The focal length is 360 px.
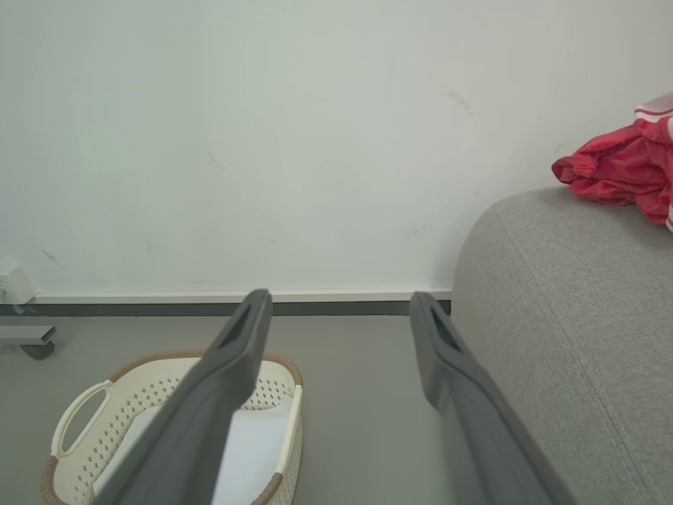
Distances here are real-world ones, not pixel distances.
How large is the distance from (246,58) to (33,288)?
0.800 meters

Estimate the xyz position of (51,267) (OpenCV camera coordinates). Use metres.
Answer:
(-0.686, 0.036, 0.834)

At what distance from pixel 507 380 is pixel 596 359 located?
3.21 inches

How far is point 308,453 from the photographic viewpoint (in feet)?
1.740

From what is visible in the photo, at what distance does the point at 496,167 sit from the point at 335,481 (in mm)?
562

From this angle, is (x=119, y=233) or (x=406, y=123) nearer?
(x=406, y=123)

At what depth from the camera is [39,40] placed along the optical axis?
1.906ft

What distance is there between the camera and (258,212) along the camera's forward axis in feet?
2.276

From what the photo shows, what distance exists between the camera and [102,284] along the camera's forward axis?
2.760 ft

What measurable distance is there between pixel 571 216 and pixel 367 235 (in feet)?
1.222

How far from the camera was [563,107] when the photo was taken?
53.6 cm

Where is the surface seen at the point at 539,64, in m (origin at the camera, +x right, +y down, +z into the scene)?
(0.294, -0.274, 0.512)

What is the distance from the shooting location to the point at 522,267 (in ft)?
1.150

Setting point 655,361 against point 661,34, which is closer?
point 655,361

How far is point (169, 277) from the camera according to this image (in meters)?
0.807

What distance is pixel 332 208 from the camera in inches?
26.36

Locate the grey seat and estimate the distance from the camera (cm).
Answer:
(614, 337), 24.0 cm

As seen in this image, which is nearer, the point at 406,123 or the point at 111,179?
the point at 406,123
